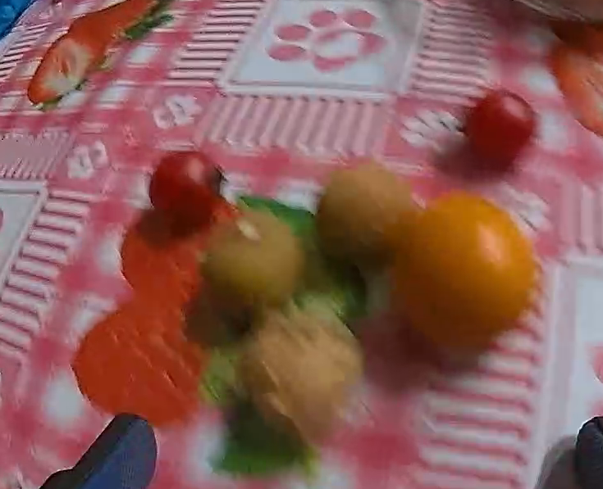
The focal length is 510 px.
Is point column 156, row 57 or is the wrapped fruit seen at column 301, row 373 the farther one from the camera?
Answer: point column 156, row 57
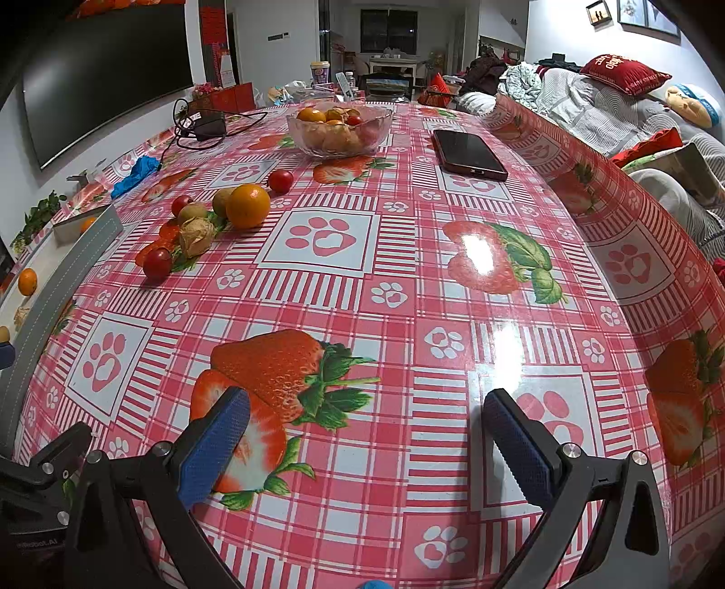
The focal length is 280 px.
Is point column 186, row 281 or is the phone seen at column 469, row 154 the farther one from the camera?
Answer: phone seen at column 469, row 154
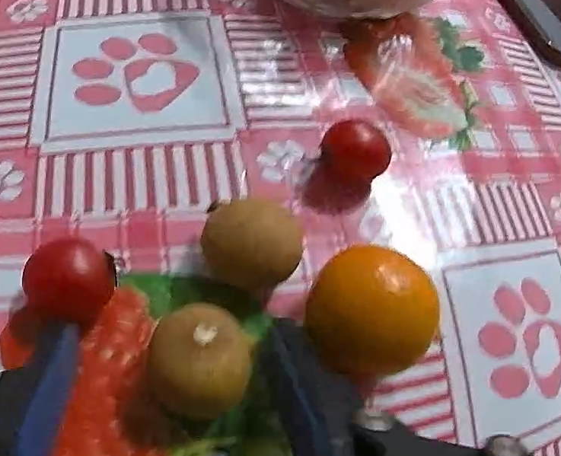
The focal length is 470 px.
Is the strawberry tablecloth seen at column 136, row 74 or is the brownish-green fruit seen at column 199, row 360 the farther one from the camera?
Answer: strawberry tablecloth
